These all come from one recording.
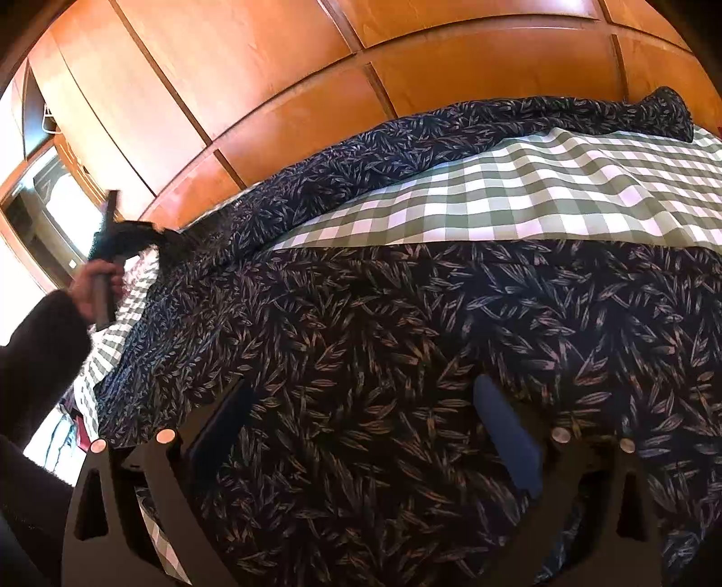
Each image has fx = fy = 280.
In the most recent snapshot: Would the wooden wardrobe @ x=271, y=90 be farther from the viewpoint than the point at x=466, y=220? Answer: Yes
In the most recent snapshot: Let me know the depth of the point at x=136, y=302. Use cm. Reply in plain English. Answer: The range from the camera to the point at x=136, y=302 is 41.0 centimetres.
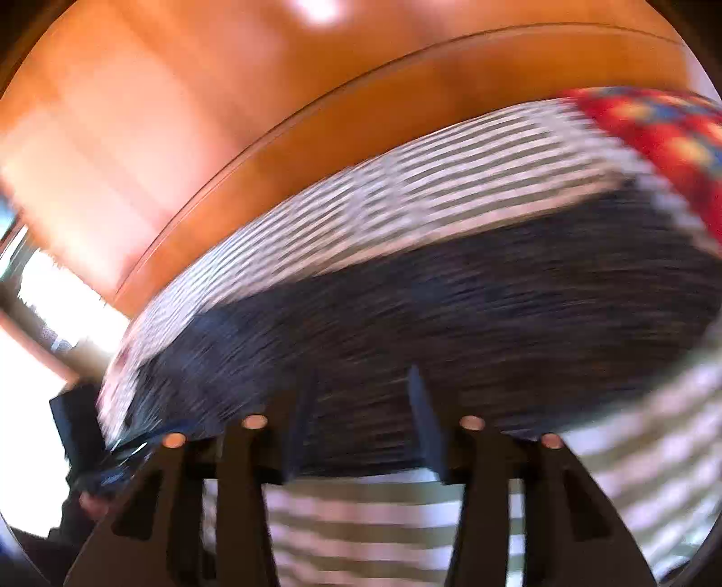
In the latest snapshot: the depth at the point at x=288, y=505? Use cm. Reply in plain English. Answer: The distance between the lens and the point at x=288, y=505 is 17.0 centimetres.
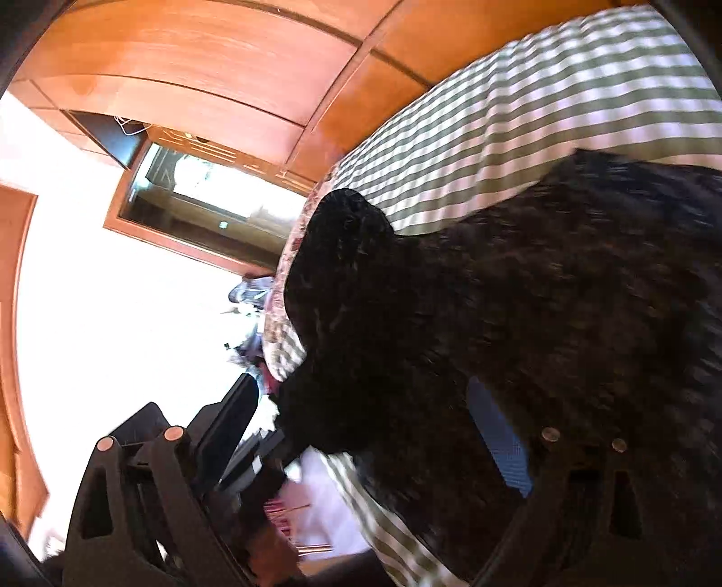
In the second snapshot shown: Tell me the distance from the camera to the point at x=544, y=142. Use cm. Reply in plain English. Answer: Looking through the camera, the point at x=544, y=142 is about 24.1 centimetres away.
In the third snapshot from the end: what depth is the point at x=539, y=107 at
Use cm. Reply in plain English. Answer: The point at x=539, y=107 has a depth from the camera of 18.0 centimetres.
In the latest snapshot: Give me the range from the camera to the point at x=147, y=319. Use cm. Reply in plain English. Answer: The estimated depth of the point at x=147, y=319 from the camera is 183.4 centimetres.
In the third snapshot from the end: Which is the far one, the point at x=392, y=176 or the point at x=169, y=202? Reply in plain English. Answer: Of the point at x=392, y=176 and the point at x=169, y=202, the more distant from the viewpoint is the point at x=169, y=202.
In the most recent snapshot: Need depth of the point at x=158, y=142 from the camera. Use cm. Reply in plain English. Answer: In camera coordinates, the point at x=158, y=142 has a depth of 160.4 centimetres.
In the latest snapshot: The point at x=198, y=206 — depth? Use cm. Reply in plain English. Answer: Measured from the camera, the point at x=198, y=206 is 314.6 centimetres away.
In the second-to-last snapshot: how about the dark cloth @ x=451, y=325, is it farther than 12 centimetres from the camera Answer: Yes
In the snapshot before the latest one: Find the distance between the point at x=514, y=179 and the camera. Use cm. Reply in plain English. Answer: The distance between the lens and the point at x=514, y=179 is 23.9 centimetres.
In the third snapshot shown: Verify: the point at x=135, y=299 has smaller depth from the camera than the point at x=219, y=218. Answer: Yes
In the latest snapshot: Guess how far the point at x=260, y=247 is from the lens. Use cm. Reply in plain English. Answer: The camera sees the point at x=260, y=247 at a depth of 362.0 centimetres.
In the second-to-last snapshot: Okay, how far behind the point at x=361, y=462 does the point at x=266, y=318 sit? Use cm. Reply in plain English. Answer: The depth gap between the point at x=361, y=462 and the farther point at x=266, y=318 is 14.9 centimetres.
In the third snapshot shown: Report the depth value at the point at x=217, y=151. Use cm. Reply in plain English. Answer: The point at x=217, y=151 lies at roughly 175.3 centimetres from the camera.
